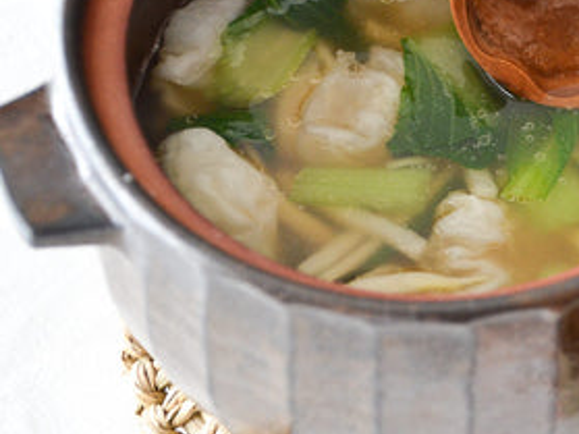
[INFO] estimated width of the chopped celery piece at column 366, row 187: 0.5 inches
[INFO] the chopped celery piece at column 366, row 187 tip-to-tip length: 1.6 inches
[INFO] the chopped celery piece at column 366, row 187 depth from viewpoint: 23.1 inches
[INFO] the white dumpling piece at column 223, row 187 span: 1.6 inches
[INFO] dist the white dumpling piece at column 223, row 187 to the chopped celery piece at column 366, row 187: 1.9 inches
